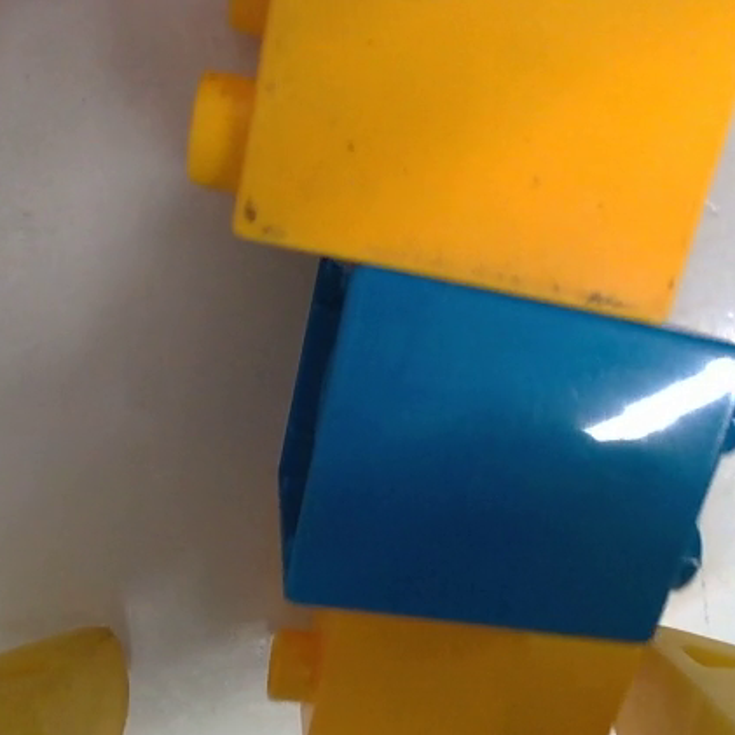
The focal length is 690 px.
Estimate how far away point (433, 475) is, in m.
0.061
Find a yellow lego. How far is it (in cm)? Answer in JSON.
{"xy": [519, 142], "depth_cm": 5.4}
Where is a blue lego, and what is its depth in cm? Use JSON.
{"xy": [500, 460], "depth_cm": 6.2}
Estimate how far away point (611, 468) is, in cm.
6.3
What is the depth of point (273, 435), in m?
0.091
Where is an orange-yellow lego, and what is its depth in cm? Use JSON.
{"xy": [449, 723], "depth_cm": 7.3}
